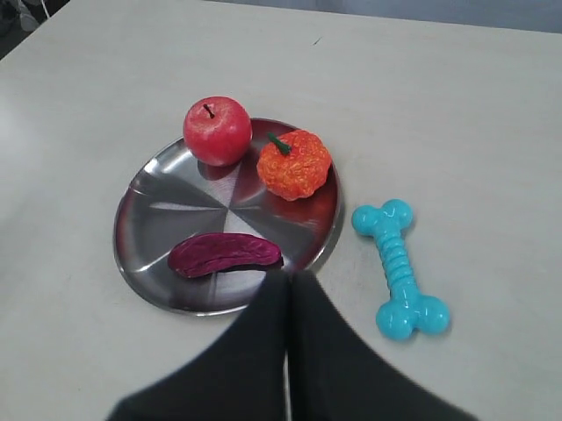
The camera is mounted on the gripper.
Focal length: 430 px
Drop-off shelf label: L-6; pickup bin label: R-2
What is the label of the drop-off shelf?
The drop-off shelf label is L-6.
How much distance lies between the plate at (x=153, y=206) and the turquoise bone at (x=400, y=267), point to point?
Approximately 0.296 m.
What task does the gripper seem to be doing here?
Sorting toy items on a plate
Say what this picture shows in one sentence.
It shows a metal plate with three fruit- or vegetable-like items on a pale table, with a turquoise toy bone beside it and a dark gripper in the foreground.
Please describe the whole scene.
A round metal plate sits on a pale table, holding a red apple, an orange-red pumpkin-like item and a dark pink, elongated item. A turquoise bone-shaped toy lies on the table to the right of the plate. Dark gripper parts reach in from the bottom of the view.
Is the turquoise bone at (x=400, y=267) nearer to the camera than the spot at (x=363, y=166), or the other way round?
The turquoise bone at (x=400, y=267).
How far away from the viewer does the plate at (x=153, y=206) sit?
Approximately 0.521 m.
